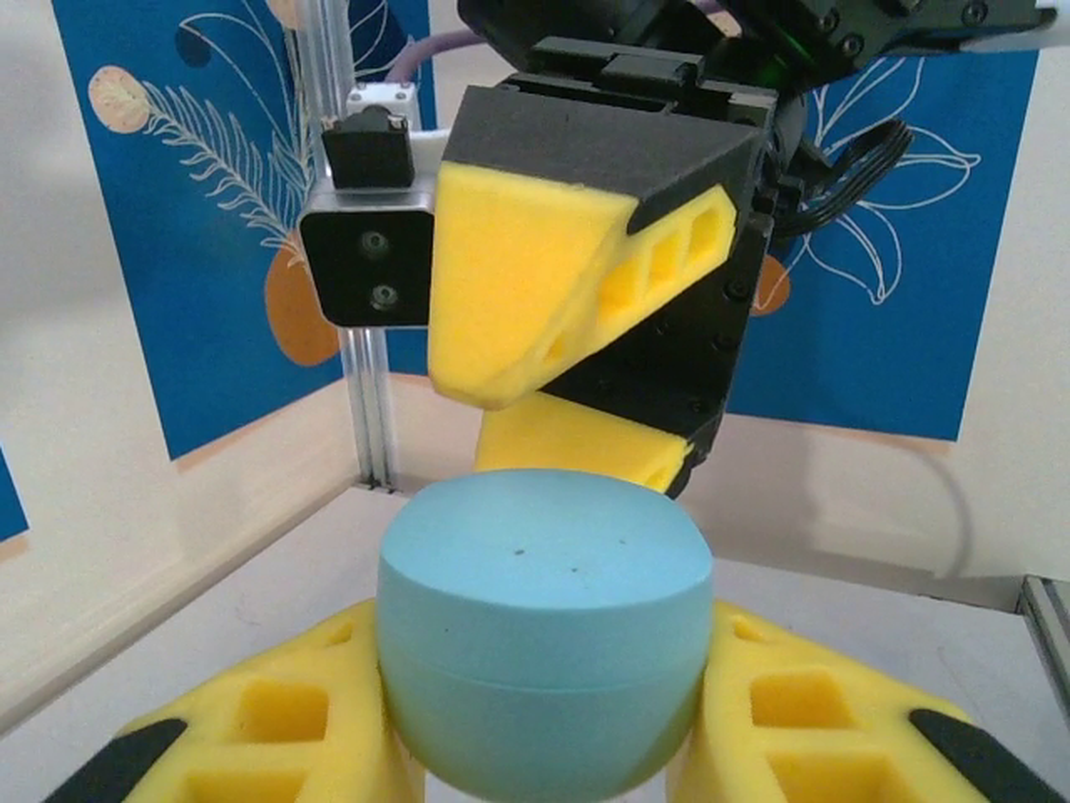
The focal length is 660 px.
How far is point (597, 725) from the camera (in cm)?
6.3
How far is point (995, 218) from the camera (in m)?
0.531
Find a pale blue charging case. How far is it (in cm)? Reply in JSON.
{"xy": [544, 606], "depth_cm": 6.3}
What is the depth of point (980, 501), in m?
0.605
